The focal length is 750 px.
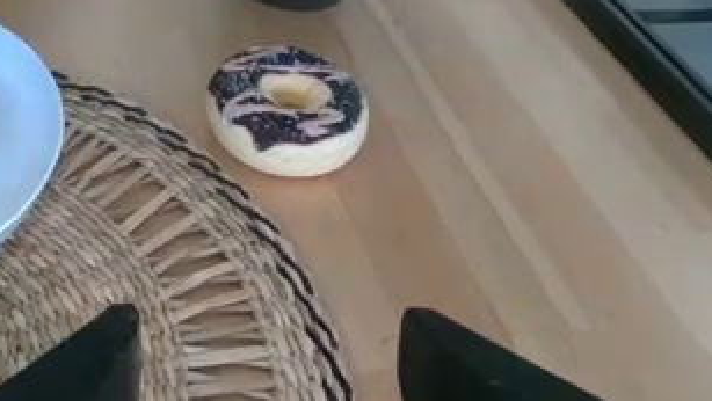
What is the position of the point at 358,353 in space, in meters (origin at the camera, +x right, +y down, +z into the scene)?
(0.000, 0.064, 0.320)

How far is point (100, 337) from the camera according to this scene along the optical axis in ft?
0.29

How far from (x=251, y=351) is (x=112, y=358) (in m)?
0.22

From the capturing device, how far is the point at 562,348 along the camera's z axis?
356 mm

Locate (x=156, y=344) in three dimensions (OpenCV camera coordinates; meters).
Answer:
(-0.078, 0.056, 0.287)

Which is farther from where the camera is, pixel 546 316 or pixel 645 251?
pixel 645 251

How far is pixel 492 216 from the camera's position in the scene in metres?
0.40

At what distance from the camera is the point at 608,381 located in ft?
1.15

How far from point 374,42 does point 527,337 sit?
0.22 m

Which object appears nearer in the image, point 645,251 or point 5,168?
point 5,168

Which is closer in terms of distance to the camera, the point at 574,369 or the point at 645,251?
the point at 574,369

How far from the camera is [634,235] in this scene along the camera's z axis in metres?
0.42

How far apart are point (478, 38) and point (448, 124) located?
0.333 ft

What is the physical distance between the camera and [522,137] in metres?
0.46

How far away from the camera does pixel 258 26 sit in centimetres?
46.8

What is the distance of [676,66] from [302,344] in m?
0.34

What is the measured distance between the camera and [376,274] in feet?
1.16

